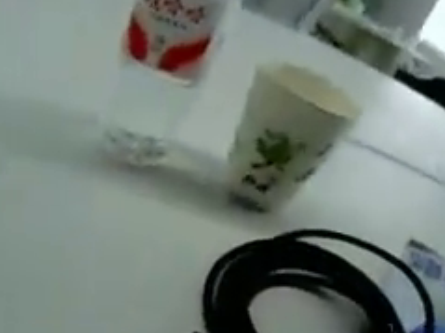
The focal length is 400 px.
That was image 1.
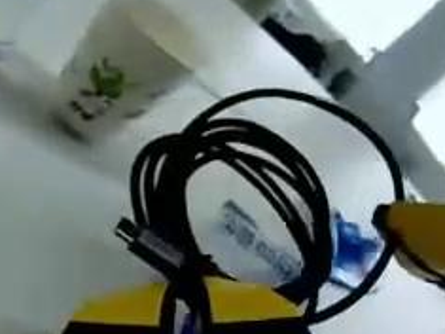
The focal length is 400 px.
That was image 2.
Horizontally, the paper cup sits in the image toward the left.
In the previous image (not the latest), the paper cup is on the right.
